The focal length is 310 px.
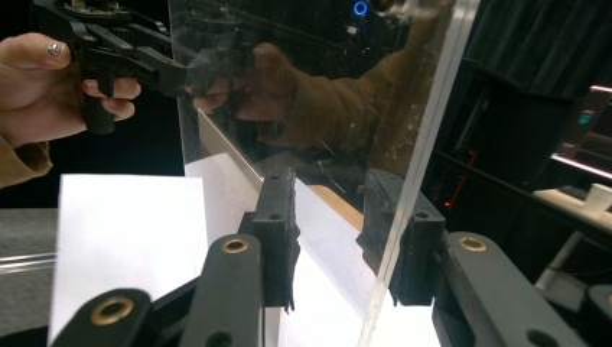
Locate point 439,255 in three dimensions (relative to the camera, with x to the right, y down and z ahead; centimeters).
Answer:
(3.2, 1.9, 7.4)

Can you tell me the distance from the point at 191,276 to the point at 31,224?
3.283 ft

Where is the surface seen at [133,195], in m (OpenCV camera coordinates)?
(-0.290, 0.038, 0.527)

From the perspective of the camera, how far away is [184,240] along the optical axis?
1.516 ft

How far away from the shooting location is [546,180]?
57.25 inches

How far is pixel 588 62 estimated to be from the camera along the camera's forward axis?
168.0cm

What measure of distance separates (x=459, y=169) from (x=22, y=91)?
127.4 cm

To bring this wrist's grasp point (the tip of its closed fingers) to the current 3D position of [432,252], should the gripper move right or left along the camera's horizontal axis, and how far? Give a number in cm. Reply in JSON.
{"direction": "right", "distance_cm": 2.2}

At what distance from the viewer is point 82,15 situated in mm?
234

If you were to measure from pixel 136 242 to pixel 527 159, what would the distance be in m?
1.754

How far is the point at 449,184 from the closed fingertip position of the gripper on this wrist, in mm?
2128

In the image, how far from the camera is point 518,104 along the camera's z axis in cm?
166.5

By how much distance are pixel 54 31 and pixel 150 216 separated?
322 mm

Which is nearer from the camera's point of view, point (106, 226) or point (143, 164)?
point (106, 226)

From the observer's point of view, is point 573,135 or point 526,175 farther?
point 526,175

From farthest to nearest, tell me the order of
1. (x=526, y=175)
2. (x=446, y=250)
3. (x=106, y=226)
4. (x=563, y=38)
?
(x=563, y=38) → (x=526, y=175) → (x=106, y=226) → (x=446, y=250)

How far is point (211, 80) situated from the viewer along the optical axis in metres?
0.208

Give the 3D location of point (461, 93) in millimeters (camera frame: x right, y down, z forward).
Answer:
(846, -434, 1698)

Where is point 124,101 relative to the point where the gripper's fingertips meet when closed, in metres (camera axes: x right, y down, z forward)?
(-0.180, -0.074, 0.184)

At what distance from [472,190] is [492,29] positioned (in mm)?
921

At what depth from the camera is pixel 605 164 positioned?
1.317 metres

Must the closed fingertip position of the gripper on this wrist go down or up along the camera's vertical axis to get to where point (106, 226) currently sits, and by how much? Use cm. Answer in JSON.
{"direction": "down", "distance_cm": 6.9}

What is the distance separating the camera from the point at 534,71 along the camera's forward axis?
1874 millimetres

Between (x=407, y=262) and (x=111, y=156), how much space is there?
123.8 centimetres

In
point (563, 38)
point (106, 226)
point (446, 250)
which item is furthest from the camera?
point (563, 38)

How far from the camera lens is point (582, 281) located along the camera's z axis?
1466 millimetres

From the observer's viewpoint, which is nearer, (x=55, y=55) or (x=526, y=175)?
(x=55, y=55)
